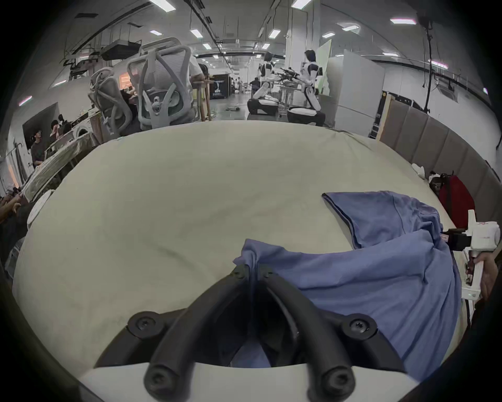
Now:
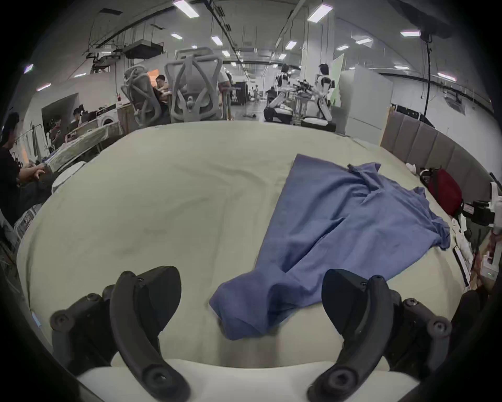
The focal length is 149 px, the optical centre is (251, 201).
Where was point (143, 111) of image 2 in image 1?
[112, 118]
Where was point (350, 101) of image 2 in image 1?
[339, 89]
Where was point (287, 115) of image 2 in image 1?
[273, 106]
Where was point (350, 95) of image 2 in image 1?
[339, 83]
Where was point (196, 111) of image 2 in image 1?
[164, 113]
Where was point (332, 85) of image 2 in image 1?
[320, 73]
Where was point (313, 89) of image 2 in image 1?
[299, 77]
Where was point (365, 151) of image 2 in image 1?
[368, 154]
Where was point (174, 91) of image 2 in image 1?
[139, 92]
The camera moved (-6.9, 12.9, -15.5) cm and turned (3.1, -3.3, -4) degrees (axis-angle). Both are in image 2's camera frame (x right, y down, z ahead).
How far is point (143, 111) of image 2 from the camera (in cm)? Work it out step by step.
In image 1: (112, 118)
Lens distortion: too large to triangulate
Estimated depth ≈ 113.9 cm
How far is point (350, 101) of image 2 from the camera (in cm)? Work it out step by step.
In image 1: (339, 89)
Lens distortion: too large to triangulate
Estimated depth ≈ 210.6 cm
